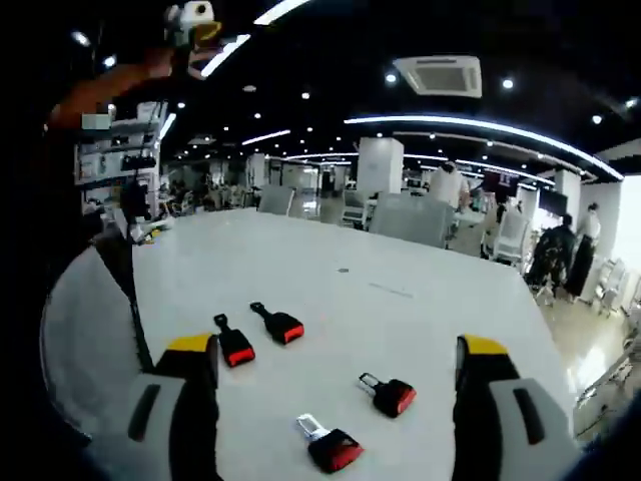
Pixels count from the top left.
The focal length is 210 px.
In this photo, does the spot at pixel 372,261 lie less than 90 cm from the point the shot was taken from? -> yes
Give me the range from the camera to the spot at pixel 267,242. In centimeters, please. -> 56.5 cm
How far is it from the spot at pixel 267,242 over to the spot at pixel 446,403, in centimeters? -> 53.6 cm
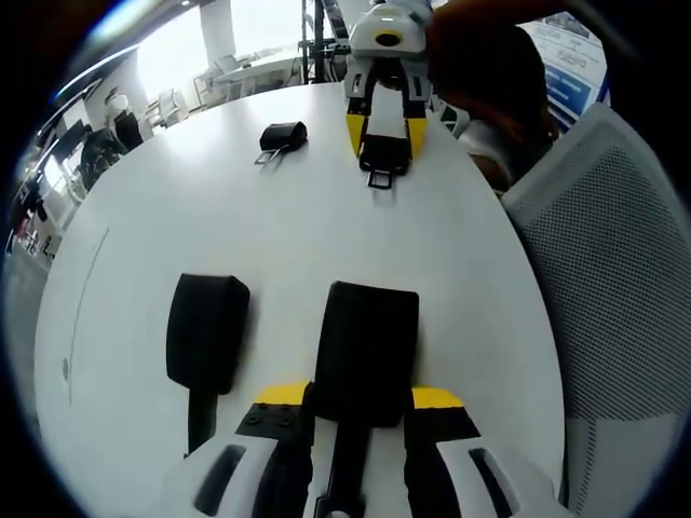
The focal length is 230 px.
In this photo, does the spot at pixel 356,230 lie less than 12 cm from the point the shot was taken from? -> no
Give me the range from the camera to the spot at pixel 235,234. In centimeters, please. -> 17.3 cm
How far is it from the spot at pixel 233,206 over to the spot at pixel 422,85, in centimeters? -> 23.7 cm
